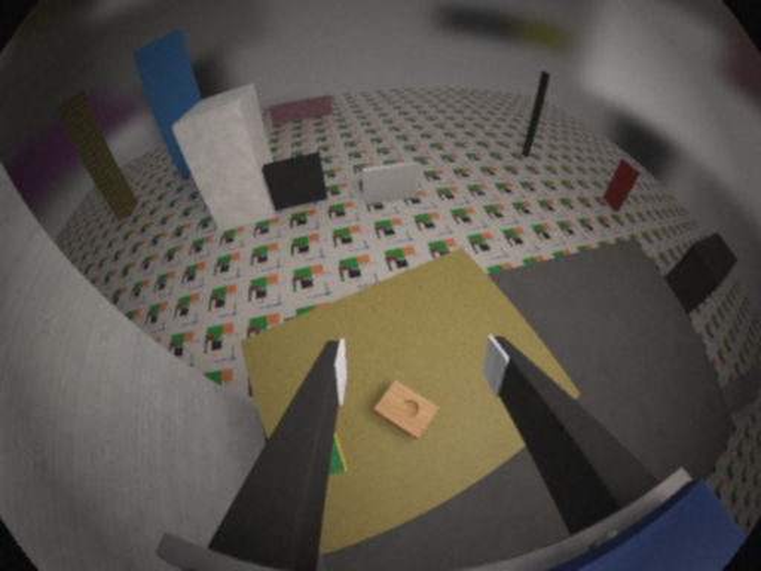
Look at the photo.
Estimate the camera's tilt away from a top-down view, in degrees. About 36°.
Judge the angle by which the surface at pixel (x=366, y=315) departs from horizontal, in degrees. About 0°.
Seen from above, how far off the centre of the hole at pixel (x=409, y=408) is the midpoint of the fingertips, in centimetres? About 4.2 centimetres.
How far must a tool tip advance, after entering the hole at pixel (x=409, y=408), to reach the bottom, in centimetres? About 1.1 centimetres.
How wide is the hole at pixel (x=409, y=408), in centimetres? About 2.8 centimetres.
